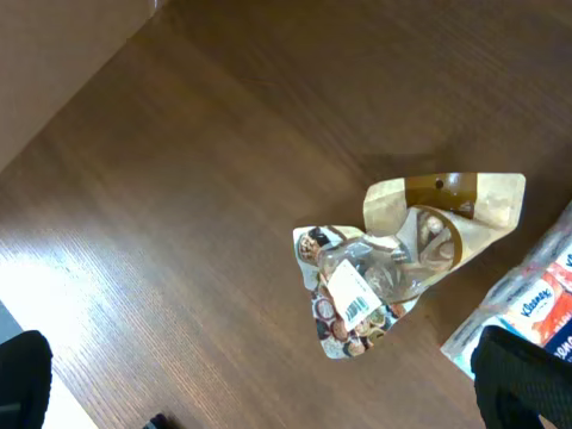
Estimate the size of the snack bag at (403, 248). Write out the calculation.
Real size ≈ 20.4 cm
Edge pixels: (312, 300), (523, 181)
Apparent size = √((523 − 312)² + (300 − 181)²) = 242 px
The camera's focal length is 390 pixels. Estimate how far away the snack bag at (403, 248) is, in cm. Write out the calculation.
Depth = focal length × real size ÷ apparent size = 390 × 20.4 ÷ 242 = 32.9 cm
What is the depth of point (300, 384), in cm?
38.5
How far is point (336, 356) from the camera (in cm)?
30.3
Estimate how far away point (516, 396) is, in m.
0.08
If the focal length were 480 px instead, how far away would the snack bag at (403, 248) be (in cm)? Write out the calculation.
Depth = focal length × real size ÷ apparent size = 480 × 20.4 ÷ 242 = 40.5 cm
